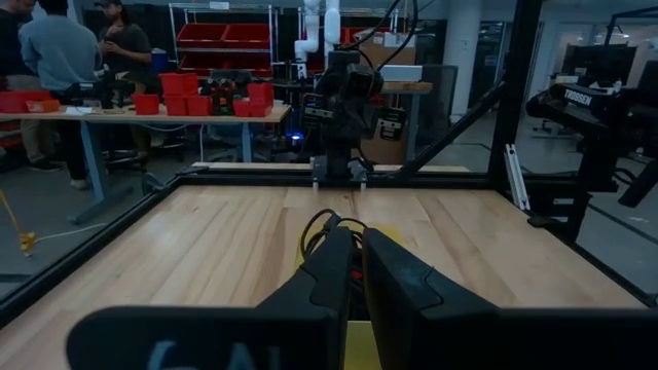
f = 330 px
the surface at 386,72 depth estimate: 2.26 metres.
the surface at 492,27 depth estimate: 4.60 metres.
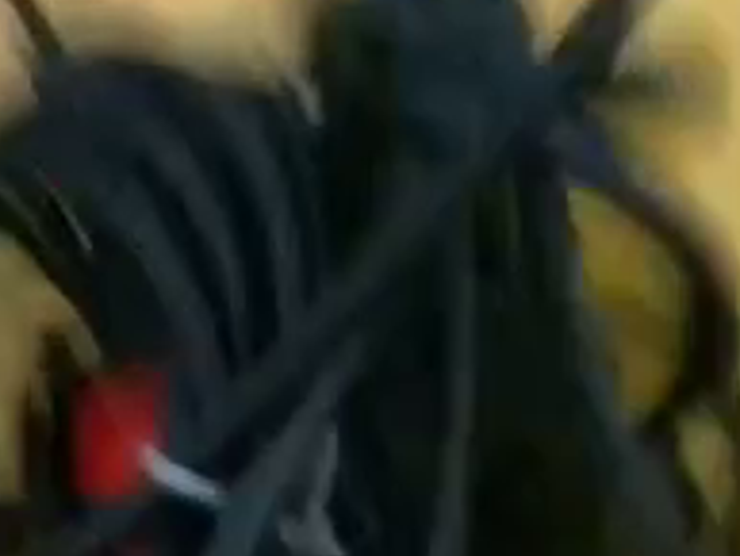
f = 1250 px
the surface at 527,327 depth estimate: 0.17 metres.
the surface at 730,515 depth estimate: 0.18 metres.
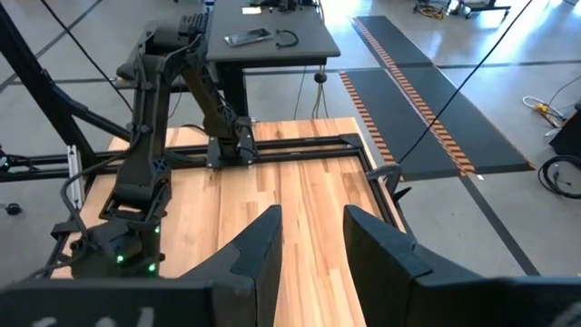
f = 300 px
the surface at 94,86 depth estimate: 2.70 metres.
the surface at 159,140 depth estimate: 0.45 metres.
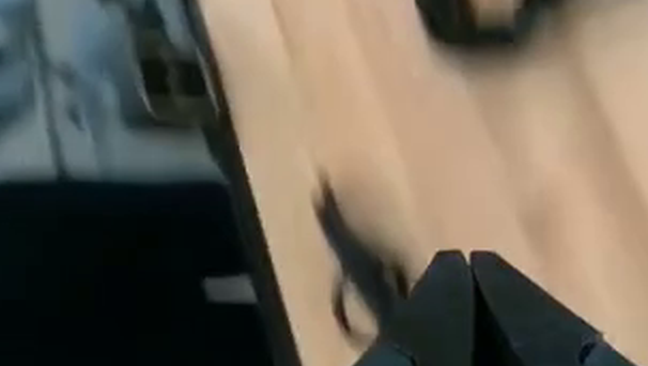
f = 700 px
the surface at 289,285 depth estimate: 0.38 metres.
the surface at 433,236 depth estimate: 0.31 metres.
